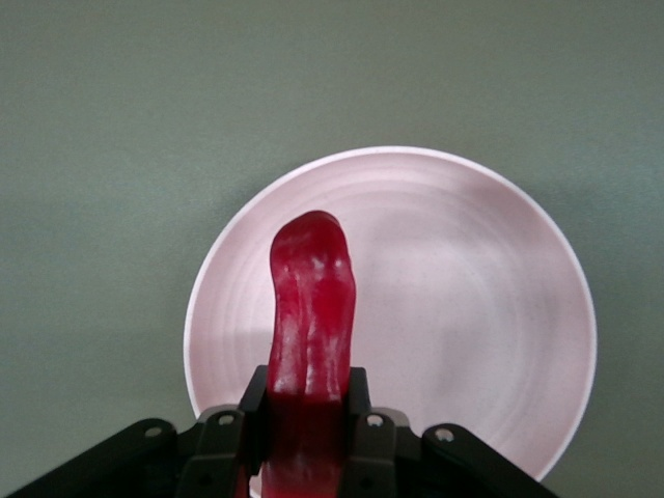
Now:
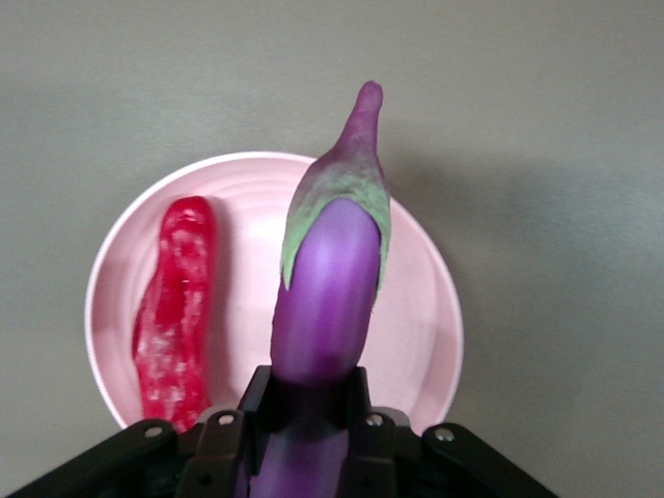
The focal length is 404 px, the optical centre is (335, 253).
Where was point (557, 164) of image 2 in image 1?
[636, 115]
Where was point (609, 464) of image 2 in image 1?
out of view
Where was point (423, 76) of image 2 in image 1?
[489, 54]
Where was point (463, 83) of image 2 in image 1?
[528, 54]
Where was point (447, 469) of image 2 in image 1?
on the gripper
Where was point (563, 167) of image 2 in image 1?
[643, 117]
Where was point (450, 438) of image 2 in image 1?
on the gripper
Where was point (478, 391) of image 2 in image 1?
[604, 364]
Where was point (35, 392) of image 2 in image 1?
hidden
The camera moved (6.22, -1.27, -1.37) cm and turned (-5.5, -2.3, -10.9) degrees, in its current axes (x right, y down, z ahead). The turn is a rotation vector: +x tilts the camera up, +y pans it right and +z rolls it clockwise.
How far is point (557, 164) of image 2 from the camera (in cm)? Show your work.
Match in image 1: (636, 115)
Lens distortion: small
Corrected for the turn = (636, 115) rotated by (5.5, 2.3, 10.9) degrees = (698, 131)
Parallax in x = 698 − 557 = 141 px
Pixels from centre = 698 − 335 = 363 px
Depth = (focal length × move right − pixels from centre × move ahead) ÷ parallax = (404 × 6.22 − 363 × (-1.37)) ÷ 141 = (2512.88 − (-497.31)) ÷ 141 = 3010.19 ÷ 141 = 21.3 cm
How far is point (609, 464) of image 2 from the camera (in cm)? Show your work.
Match in image 1: out of view, so can't triangulate
Depth by eye ≈ 23.9 cm
